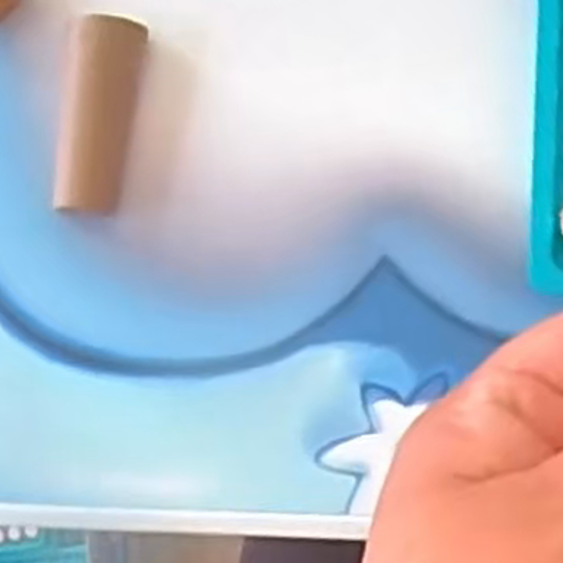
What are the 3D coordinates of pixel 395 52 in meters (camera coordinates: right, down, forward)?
(0.029, -0.058, 0.282)

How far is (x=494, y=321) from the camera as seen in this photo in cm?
27.0

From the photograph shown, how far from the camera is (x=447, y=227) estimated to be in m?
0.275

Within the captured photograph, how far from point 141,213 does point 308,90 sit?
0.174 feet

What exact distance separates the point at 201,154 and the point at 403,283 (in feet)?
0.202

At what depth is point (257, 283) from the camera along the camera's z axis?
28.3 cm

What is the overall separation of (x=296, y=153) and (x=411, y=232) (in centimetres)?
3.6

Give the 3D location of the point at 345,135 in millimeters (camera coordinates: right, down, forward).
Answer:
(16, -37, 282)

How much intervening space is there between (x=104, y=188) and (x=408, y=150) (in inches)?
3.05

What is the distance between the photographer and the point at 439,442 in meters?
0.224

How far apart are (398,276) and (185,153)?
63 mm

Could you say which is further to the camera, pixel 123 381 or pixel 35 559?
pixel 35 559

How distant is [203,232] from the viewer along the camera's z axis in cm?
28.5

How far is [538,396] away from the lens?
0.751ft

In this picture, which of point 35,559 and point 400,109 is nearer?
point 400,109

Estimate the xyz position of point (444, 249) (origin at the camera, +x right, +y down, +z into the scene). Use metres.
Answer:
(0.040, -0.008, 0.275)

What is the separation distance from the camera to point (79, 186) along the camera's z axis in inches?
11.17

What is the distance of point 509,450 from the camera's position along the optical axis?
0.221 metres

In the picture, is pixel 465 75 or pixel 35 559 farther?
pixel 35 559

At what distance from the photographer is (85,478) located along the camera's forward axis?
292 millimetres

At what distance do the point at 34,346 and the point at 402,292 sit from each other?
0.314 feet
